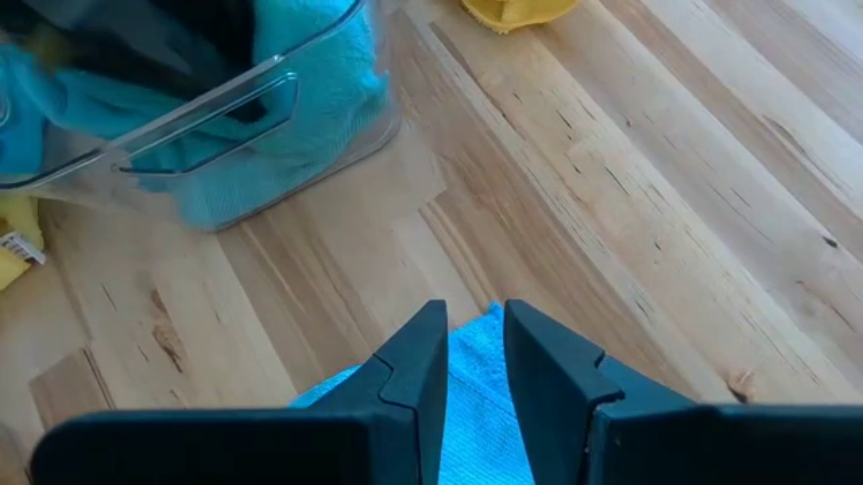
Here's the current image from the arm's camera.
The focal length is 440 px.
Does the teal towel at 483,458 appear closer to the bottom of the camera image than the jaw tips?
Yes.
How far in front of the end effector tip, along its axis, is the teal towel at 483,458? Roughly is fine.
5 cm from the fingertips.
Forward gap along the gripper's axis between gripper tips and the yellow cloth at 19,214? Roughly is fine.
The yellow cloth at 19,214 is 15 cm ahead.
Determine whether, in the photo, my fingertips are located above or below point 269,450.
The fingertips appear above point 269,450 in the photo.
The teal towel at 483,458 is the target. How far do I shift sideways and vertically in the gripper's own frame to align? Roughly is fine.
Move 1 cm right and 10 cm down.
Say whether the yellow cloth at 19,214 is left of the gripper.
Yes.
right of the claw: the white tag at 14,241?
No.
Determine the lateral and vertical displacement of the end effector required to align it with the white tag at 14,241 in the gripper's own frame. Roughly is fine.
The gripper should go 25 cm left and 3 cm down.
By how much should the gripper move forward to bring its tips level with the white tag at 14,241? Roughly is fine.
About 14 cm, forward only.
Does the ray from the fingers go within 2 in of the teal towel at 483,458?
No.
